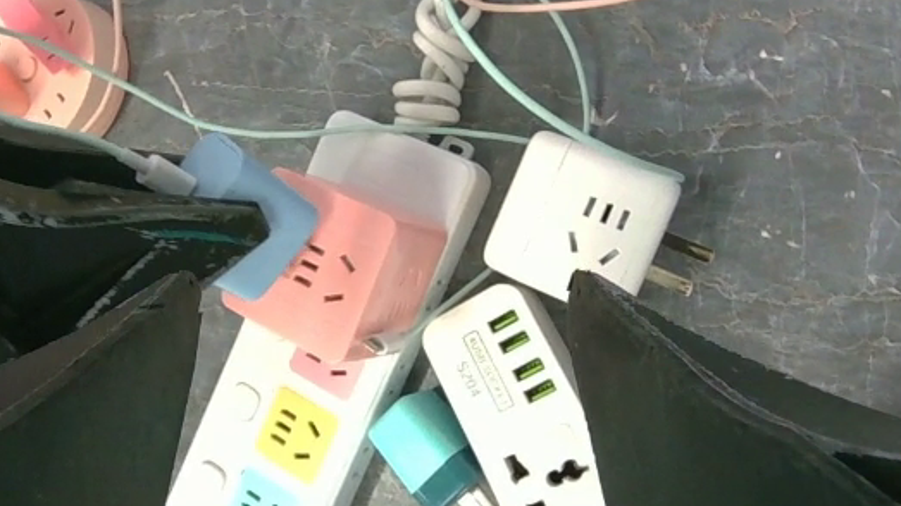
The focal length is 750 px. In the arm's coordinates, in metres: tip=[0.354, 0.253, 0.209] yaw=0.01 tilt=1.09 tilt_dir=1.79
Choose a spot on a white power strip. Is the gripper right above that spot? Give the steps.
White power strip: at (497, 351)
Spot straight below the gripper: (544, 308)
Error right in the image ≈ -0.019 m
Error up in the image ≈ -0.018 m
Image right, in the arm's axes = (cos(yaw), sin(yaw)) = (cos(0.01), sin(0.01)) = (1.000, 0.010)
Image up, in the arm's axes = (-sin(yaw), cos(yaw)) = (-0.010, 1.000)
Move = error right * image right + error up * image up = -0.019 * (1.000, 0.010) + (-0.018) * (-0.010, 1.000) = (-0.019, -0.018) m
Goal = tip + move = (0.354, 0.253) + (-0.019, -0.018) = (0.335, 0.235) m
Length of the move = sqrt((-0.019)^2 + (-0.018)^2) = 0.026 m
Lined up (within 0.02 m)? 0.026 >= 0.02, so no
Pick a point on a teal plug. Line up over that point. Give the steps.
Teal plug: at (416, 434)
Spot straight below the gripper: (544, 308)
Error right in the image ≈ -0.053 m
Error up in the image ≈ -0.050 m
Image right, in the arm's axes = (cos(yaw), sin(yaw)) = (cos(0.01), sin(0.01)) = (1.000, 0.010)
Image up, in the arm's axes = (-sin(yaw), cos(yaw)) = (-0.010, 1.000)
Move = error right * image right + error up * image up = -0.053 * (1.000, 0.010) + (-0.050) * (-0.010, 1.000) = (-0.052, -0.051) m
Goal = tip + move = (0.354, 0.253) + (-0.052, -0.051) = (0.302, 0.202) m
Length of the move = sqrt((-0.052)^2 + (-0.051)^2) = 0.073 m
Lined up already (within 0.02 m)? 0.073 >= 0.02, so no
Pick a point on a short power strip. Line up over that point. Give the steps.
Short power strip: at (273, 468)
Spot straight below the gripper: (544, 308)
Error right in the image ≈ -0.127 m
Error up in the image ≈ -0.071 m
Image right, in the arm's axes = (cos(yaw), sin(yaw)) = (cos(0.01), sin(0.01)) = (1.000, 0.010)
Image up, in the arm's axes = (-sin(yaw), cos(yaw)) = (-0.010, 1.000)
Move = error right * image right + error up * image up = -0.127 * (1.000, 0.010) + (-0.071) * (-0.010, 1.000) = (-0.126, -0.072) m
Goal = tip + move = (0.354, 0.253) + (-0.126, -0.072) = (0.228, 0.181) m
Length of the move = sqrt((-0.126)^2 + (-0.072)^2) = 0.145 m
Lined up already (within 0.02 m)? 0.145 >= 0.02, so no
